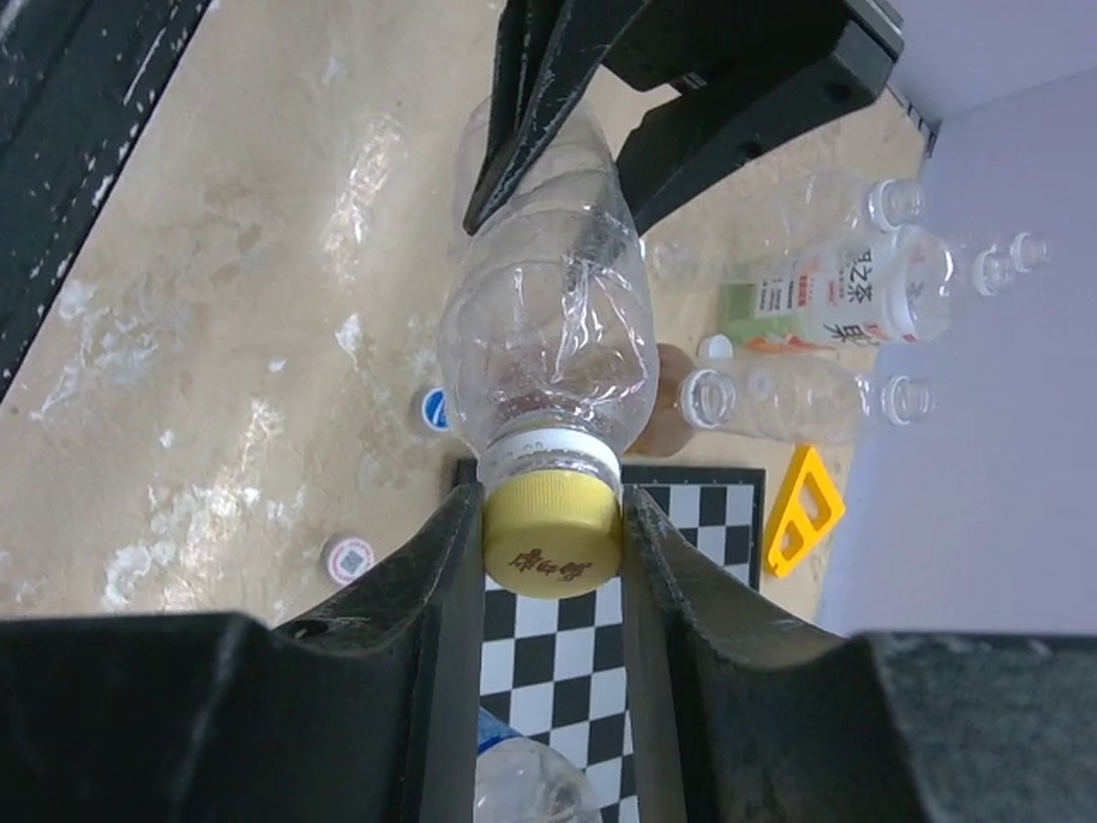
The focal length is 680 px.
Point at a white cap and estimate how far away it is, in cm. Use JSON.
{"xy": [348, 556], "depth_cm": 40.8}
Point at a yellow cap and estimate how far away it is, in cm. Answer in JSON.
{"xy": [554, 518], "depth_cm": 12.7}
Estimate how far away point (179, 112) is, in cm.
36.0
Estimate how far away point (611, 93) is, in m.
0.536
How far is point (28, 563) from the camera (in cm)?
32.6
